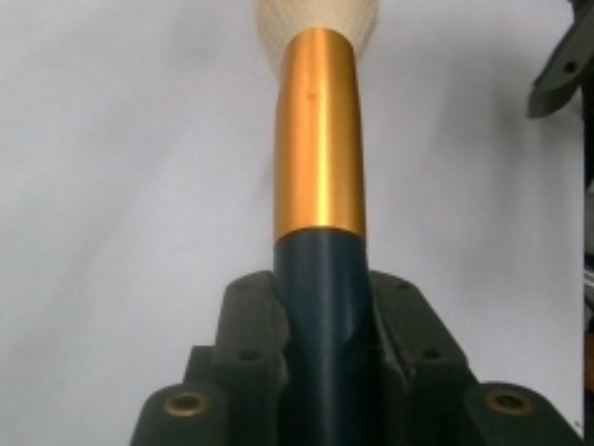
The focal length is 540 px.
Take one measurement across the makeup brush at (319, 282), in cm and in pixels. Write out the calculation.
Physical span ≈ 1.4 cm
Edge pixels: (275, 283), (368, 282)
Span in the image = √((368 − 275)² + (283 − 282)²) = 93 px
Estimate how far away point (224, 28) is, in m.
0.294
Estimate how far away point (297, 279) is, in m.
0.083
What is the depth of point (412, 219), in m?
0.241
